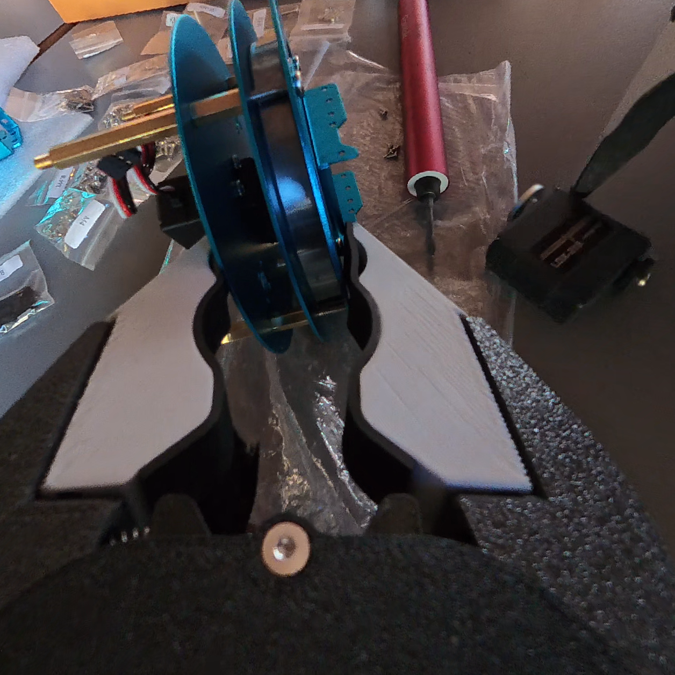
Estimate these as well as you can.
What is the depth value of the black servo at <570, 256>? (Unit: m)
0.171 metres
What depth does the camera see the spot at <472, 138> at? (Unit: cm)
22.1 centimetres
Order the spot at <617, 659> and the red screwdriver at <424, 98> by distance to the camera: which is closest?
the spot at <617, 659>
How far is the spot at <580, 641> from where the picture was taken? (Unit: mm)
53 millimetres
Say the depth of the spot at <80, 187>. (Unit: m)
0.249 metres
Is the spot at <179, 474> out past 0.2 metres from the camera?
no
